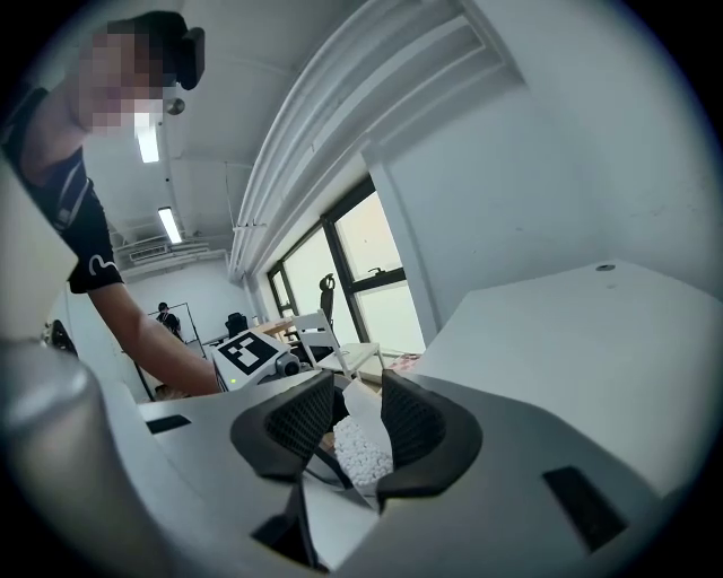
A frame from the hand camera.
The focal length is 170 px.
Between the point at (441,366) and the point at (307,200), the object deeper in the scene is the point at (307,200).
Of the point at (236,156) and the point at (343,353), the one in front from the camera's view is the point at (343,353).
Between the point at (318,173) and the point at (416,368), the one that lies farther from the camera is the point at (318,173).
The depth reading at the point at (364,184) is 135 cm.
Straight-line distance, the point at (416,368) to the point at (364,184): 148 cm.
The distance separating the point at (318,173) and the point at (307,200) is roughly 29 cm.
